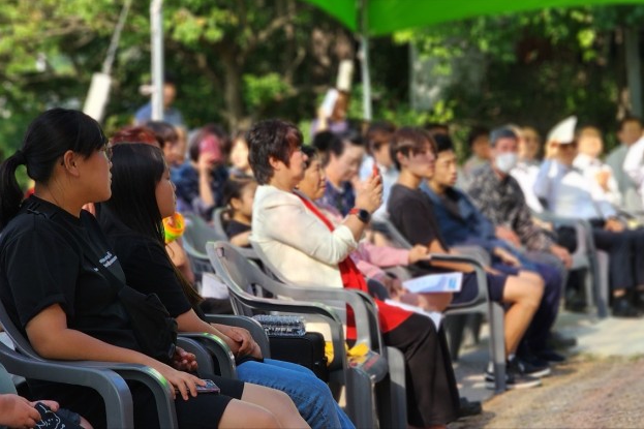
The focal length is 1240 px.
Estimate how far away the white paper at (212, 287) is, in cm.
544.9
